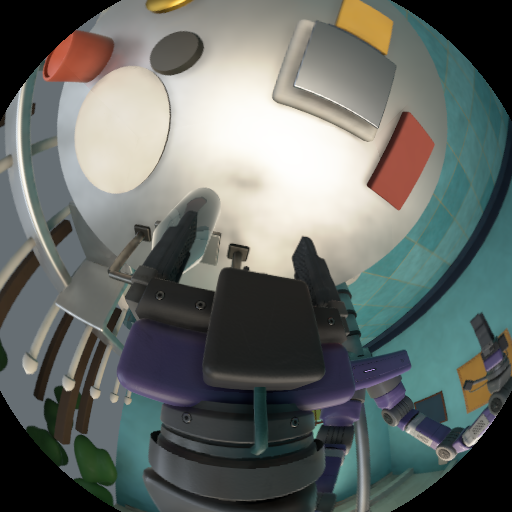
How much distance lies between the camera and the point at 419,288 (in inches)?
67.17

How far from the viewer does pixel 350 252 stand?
360 millimetres

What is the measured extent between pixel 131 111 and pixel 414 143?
486 mm

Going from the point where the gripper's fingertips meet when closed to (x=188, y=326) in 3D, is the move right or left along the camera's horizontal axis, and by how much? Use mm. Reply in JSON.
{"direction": "left", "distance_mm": 18}

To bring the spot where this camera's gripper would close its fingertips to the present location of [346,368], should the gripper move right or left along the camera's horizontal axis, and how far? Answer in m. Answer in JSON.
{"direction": "right", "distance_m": 0.045}

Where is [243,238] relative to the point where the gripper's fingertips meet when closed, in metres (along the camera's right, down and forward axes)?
(-0.017, -0.016, 0.184)

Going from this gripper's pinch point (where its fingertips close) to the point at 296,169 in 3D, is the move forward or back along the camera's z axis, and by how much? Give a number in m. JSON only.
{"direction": "forward", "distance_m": 0.096}

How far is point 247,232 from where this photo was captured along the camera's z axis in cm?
33.2

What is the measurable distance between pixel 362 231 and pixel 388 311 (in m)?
2.62

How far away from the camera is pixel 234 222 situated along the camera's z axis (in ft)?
1.04

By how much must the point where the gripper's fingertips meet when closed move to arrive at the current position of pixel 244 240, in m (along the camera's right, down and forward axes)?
(-0.016, -0.013, 0.187)

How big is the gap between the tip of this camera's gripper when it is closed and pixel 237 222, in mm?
169

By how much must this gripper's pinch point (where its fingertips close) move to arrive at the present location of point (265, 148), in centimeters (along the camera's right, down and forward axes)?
(2.2, -14.7, 7.6)

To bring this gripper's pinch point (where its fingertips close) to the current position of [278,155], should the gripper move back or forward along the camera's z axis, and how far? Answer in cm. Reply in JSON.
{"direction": "forward", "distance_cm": 8.2}

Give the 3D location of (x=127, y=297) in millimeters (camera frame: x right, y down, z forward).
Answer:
(-62, 20, 66)

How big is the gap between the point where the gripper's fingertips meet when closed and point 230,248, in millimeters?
195

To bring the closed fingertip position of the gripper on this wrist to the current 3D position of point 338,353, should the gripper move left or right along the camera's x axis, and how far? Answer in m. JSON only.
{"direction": "right", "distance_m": 0.043}

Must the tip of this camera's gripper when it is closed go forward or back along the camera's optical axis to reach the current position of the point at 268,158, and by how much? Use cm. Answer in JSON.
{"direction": "forward", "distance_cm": 8.6}

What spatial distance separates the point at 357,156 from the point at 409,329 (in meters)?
3.75

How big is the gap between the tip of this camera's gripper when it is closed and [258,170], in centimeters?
15.5
